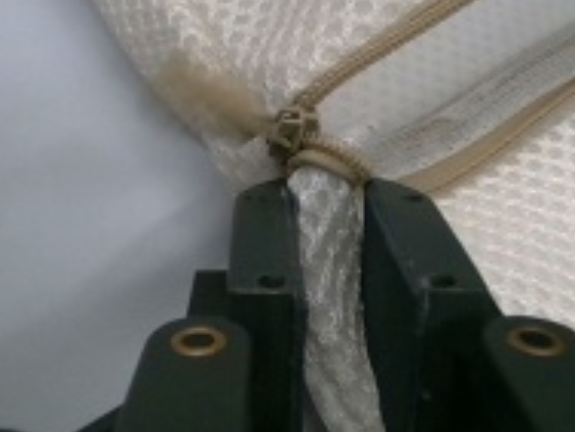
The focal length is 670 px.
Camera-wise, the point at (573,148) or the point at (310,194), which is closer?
point at (310,194)
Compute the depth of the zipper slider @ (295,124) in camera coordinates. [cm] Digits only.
10.8
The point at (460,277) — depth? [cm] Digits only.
8.0
